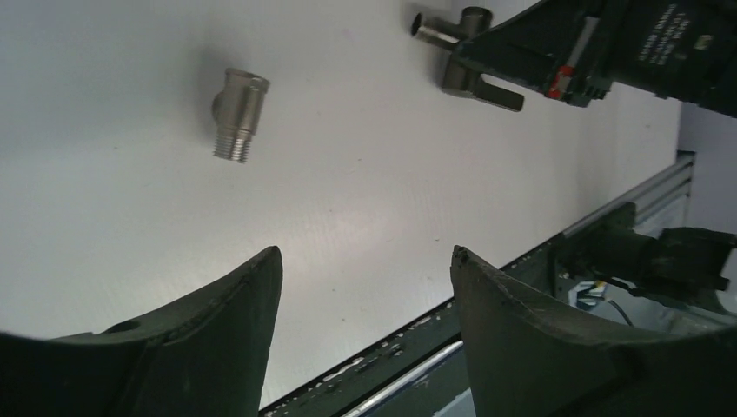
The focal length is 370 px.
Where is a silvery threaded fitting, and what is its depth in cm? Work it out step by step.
Position in the image: (239, 100)
Opposite edges: (223, 157), (247, 72)
Size in the image = sqrt((247 - 223)^2 + (157 - 72)^2) = 88 px
True size: about 5.0 cm
Distance from the camera = focal length * true size / size in the image = 370 * 5.0 / 88 = 21.0 cm
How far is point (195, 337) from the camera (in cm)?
7.5
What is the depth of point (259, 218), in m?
0.26
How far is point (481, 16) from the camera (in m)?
0.30
